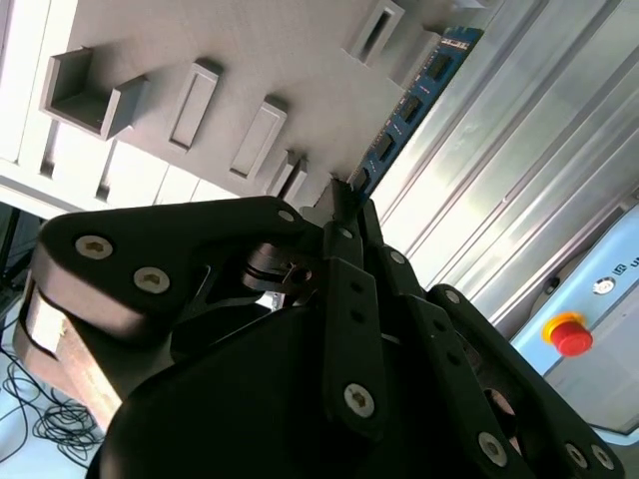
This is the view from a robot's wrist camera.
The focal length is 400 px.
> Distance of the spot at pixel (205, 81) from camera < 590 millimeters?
yes
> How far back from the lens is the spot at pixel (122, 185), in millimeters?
293
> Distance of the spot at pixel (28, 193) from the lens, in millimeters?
293
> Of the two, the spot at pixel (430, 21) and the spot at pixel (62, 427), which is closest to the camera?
spot at pixel (430, 21)
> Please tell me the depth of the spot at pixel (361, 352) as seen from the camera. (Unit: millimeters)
77
